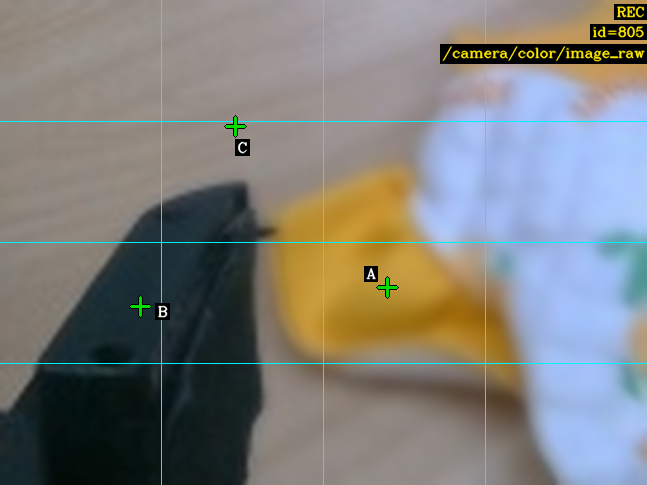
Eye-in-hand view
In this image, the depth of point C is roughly 10.1 inches.
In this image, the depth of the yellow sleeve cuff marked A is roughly 8.4 inches.
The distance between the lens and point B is 3.1 inches.
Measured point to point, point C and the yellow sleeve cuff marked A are 2.7 inches apart.
